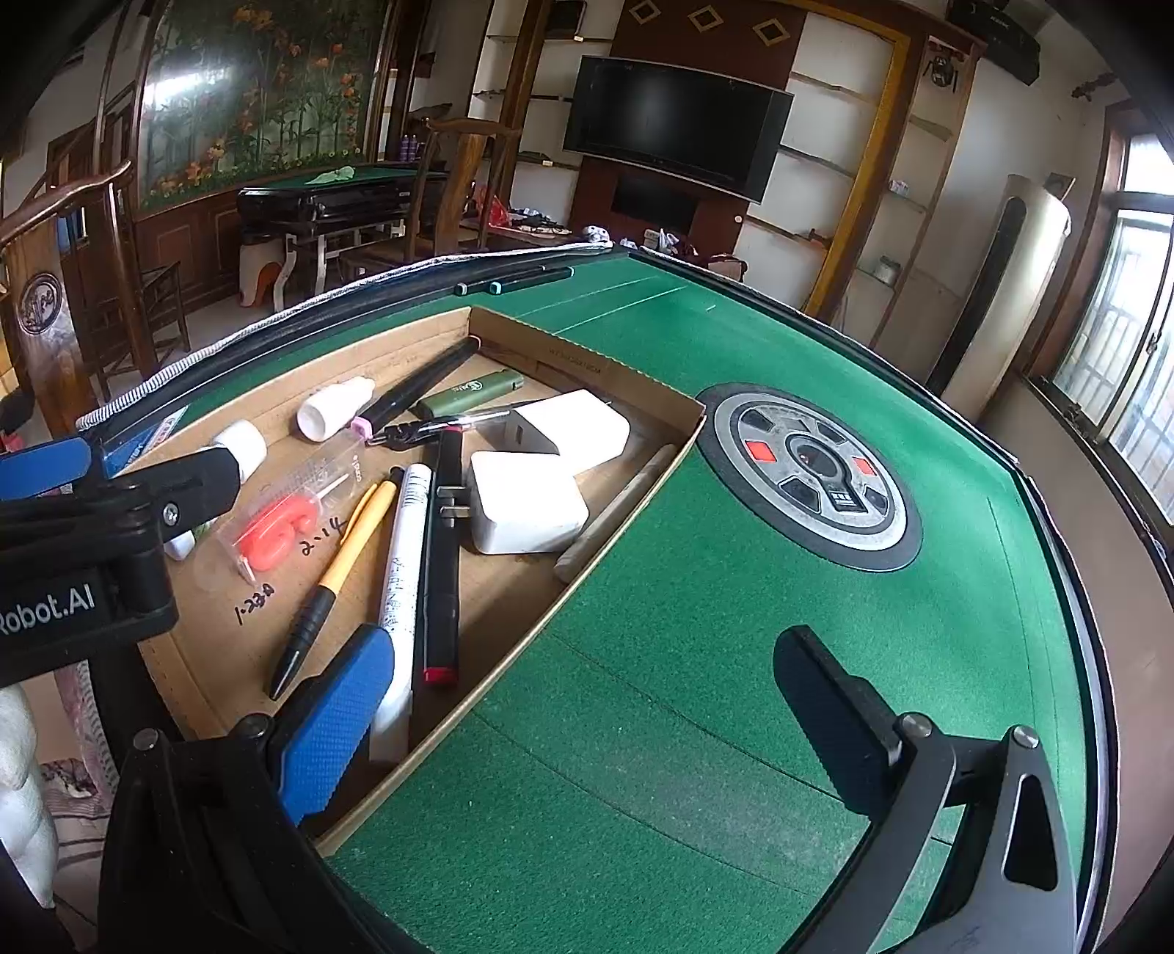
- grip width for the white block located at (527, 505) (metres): 0.05
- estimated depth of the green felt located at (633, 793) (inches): 6
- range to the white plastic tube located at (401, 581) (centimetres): 17
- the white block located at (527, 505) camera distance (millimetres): 197
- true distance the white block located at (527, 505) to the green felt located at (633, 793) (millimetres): 128
